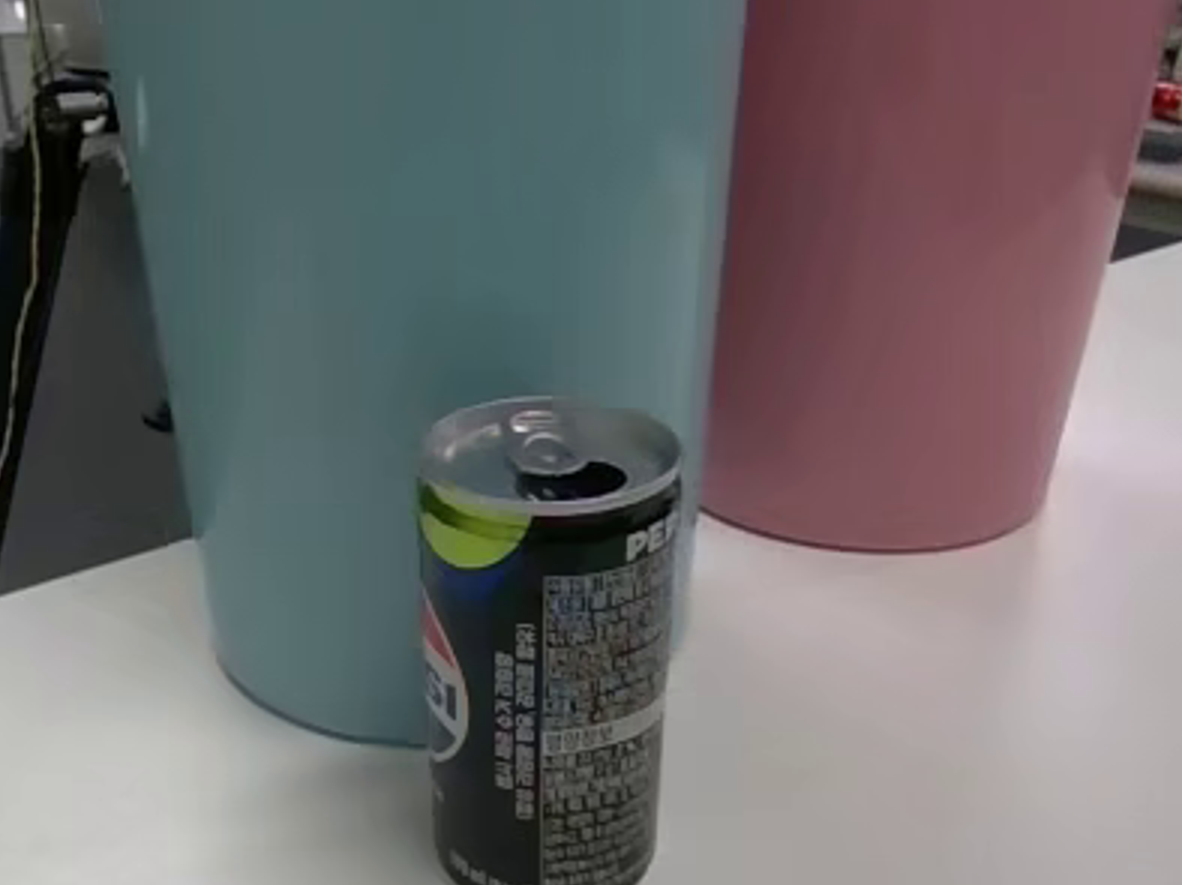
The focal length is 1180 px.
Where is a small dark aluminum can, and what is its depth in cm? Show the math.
Pixel: (550, 661)
Edges: (424, 660), (667, 660)
Span in the image = 667 - 424 = 243 px
Physical span ≈ 4.9 cm
Distance = focal length × physical span / span in the image = 1180 × 4.9 / 243 = 23.8 cm
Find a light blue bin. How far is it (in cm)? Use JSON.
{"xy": [412, 184], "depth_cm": 23.8}
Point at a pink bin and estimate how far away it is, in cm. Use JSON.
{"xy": [937, 136], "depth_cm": 33.3}
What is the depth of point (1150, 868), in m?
0.269
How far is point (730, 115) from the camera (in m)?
0.278
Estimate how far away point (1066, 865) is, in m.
0.271
